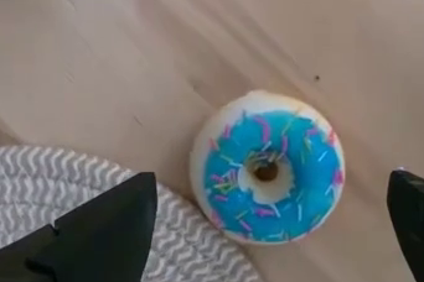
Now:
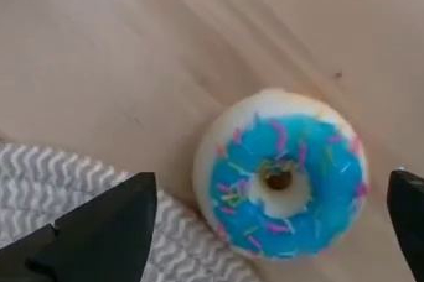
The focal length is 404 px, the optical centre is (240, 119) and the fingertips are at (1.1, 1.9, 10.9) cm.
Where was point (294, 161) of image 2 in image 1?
[277, 152]
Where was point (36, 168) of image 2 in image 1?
[50, 167]
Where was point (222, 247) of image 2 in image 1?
[217, 234]
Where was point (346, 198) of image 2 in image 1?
[324, 184]
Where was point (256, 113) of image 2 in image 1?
[243, 110]
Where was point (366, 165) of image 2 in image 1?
[342, 154]
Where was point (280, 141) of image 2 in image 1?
[265, 134]
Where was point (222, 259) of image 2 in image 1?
[217, 245]
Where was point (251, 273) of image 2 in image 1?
[243, 258]
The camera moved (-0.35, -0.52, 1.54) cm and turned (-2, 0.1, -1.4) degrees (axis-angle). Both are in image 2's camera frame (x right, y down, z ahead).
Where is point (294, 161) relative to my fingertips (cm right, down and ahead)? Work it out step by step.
Same point in image 1: (277, 152)
Lens distortion: small
Corrected for the turn = (277, 152) rotated by (2, -0.1, 1.4) degrees = (276, 139)
Shift in y = 139 − 161 = -22 px
Pixels from centre = 139 − 119 = 20 px
Depth = (focal length × move down − pixels from centre × move ahead) ÷ shift = (404 × (-0.52) − 20 × 1.54) ÷ (-22) = (-210.08 − 30.8) ÷ (-22) = -240.88 ÷ (-22) = 10.9 cm
Right of the camera = (x − centre x) × depth ÷ focal length = (294 − 240) × 10.9 ÷ 404 = 1.5 cm
Down from the camera = (y − centre y) × depth ÷ focal length = (161 − 119) × 10.9 ÷ 404 = 1.1 cm
From the fingertips = (right, down, depth) − fingertips = (1.5, 1.1, 10.9) − (1.1, 1.9, 10.9) = (0.4, -0.8, 0.0) cm
Between the fingers? yes
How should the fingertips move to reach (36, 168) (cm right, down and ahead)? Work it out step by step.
Same point in image 1: (50, 167)
Lens distortion: small
Corrected for the turn = (50, 167) rotated by (2, -0.1, 1.4) degrees = (49, 148)
Shift in y = 148 − 168 = -20 px
Pixels from centre = 148 − 119 = 29 px
Depth = (focal length × move down − pixels from centre × move ahead) ÷ shift = (404 × (-0.52) − 29 × 1.54) ÷ (-20) = (-210.08 − 44.66) ÷ (-20) = -254.74 ÷ (-20) = 12.7 cm
Right of the camera = (x − centre x) × depth ÷ focal length = (36 − 240) × 12.7 ÷ 404 = -6.4 cm
Down from the camera = (y − centre y) × depth ÷ focal length = (168 − 119) × 12.7 ÷ 404 = 1.5 cm
From the fingertips = (right, down, depth) − fingertips = (-6.4, 1.5, 12.7) − (1.1, 1.9, 10.9) = (-7.5, -0.4, 1.8) cm
Between the fingers? no
